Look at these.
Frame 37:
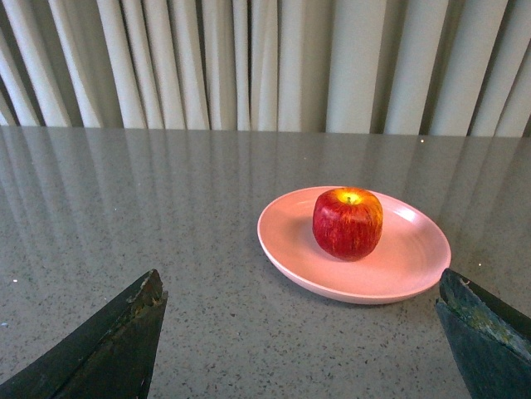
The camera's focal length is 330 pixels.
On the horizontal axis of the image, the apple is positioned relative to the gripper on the right.
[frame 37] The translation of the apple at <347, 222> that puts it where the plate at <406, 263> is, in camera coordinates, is 6.9 centimetres right, 4.4 centimetres down and 3.2 centimetres forward.
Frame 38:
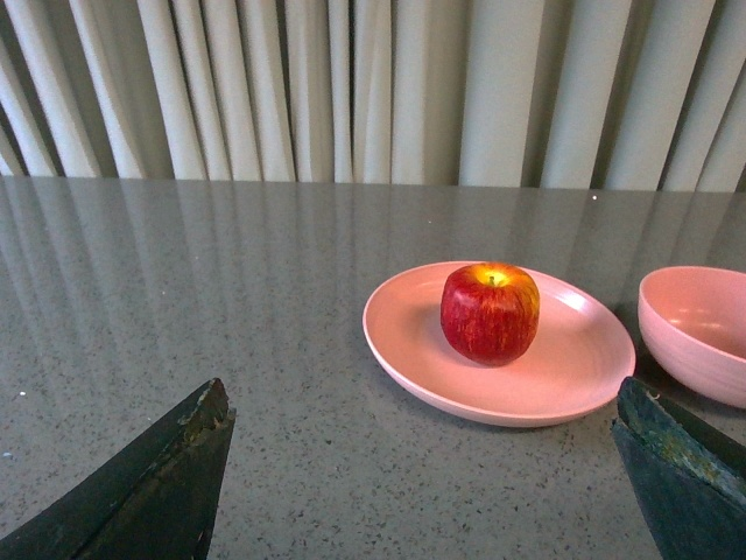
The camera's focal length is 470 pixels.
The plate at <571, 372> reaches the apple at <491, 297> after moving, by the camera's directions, 6.6 centimetres left, 5.4 centimetres up and 2.9 centimetres back.
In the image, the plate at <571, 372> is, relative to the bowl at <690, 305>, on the left.
